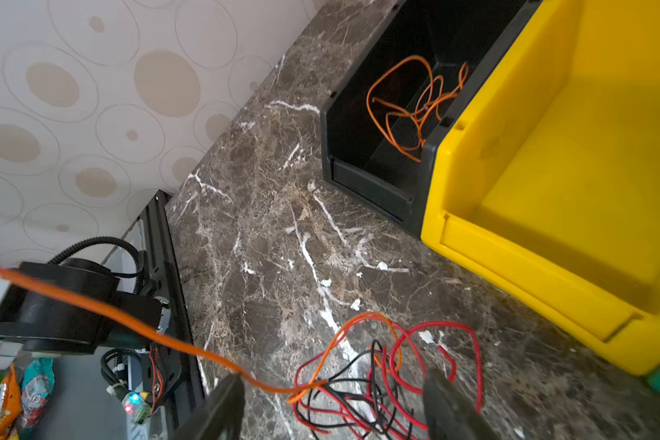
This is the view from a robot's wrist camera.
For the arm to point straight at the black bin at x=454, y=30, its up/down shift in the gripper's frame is 13.2 cm up.
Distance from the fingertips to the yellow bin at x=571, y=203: 19.0 cm.
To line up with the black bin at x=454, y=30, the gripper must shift right.
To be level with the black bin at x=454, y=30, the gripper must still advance 23.1 cm.
